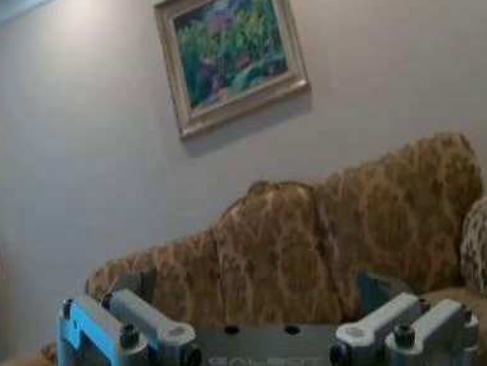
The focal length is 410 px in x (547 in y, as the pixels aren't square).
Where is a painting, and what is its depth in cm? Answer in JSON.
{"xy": [228, 33], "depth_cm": 242.1}
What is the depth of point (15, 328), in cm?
246.3
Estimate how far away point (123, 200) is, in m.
2.442
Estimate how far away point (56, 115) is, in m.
2.563
